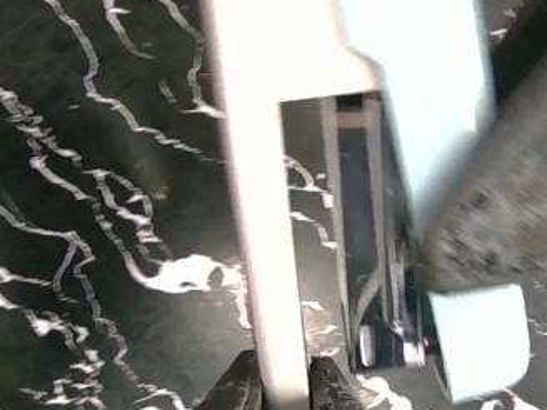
- Give the depth of point (x=12, y=110) relative to the camera. Answer in centimetres.
- 24.2 centimeters
- From this vantage point, how far off is point (x=281, y=292) (centimetres)?
- 11.4 centimeters
- Report the depth value at point (x=54, y=387). Answer in centimetres.
- 23.5 centimeters
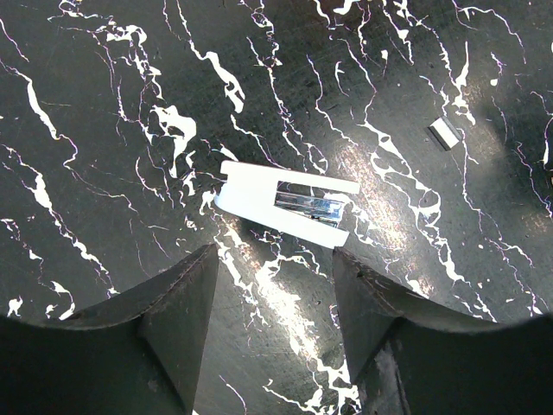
- Give the depth of point (x=327, y=148) relative to the camera. Answer in centimetres.
- 27.2 centimeters
- From this vantage point, how far off is point (x=67, y=88) (centimetres)?
- 26.7 centimeters
- Report the depth value at point (x=216, y=386). Answer in centimetres.
- 29.2 centimeters
